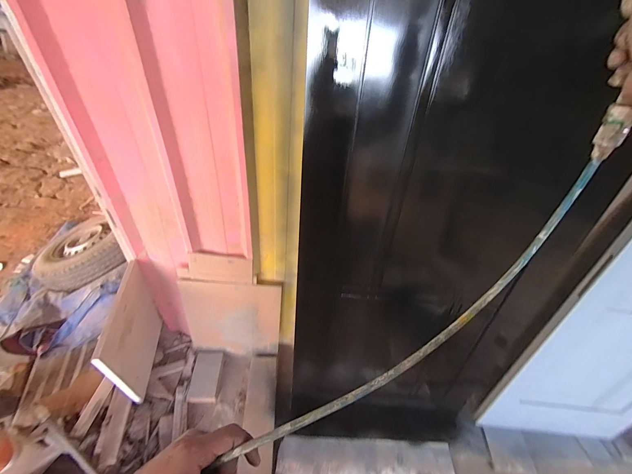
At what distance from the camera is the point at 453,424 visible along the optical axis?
1327 mm

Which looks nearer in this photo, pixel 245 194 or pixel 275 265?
pixel 245 194

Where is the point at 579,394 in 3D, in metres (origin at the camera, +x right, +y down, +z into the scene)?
(1.067, 0.639, 1.088)

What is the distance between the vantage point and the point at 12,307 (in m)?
1.683

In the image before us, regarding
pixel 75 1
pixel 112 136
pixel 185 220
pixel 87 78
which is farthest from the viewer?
pixel 185 220

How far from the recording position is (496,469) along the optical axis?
1286mm

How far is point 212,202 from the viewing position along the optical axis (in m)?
1.012

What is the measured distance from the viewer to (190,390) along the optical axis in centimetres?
142.5

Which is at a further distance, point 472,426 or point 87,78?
point 472,426

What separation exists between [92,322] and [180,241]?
2.700ft

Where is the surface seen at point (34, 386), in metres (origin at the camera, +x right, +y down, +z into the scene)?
(-1.421, 0.757, 1.354)

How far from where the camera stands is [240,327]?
57.83 inches

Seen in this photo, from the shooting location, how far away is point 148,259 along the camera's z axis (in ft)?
3.957

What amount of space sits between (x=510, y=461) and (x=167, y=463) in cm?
172.1

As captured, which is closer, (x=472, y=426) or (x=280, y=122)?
(x=280, y=122)

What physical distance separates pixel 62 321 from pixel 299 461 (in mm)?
1438

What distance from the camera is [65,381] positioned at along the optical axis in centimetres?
136.8

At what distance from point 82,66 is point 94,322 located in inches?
50.48

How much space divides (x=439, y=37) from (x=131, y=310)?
142.5cm

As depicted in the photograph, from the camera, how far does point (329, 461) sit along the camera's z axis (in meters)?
1.285

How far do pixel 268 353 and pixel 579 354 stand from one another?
142.0cm

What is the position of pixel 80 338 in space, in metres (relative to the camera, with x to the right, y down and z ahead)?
(-1.243, 0.533, 1.411)

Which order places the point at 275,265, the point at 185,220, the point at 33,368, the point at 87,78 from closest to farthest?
the point at 87,78 < the point at 185,220 < the point at 275,265 < the point at 33,368
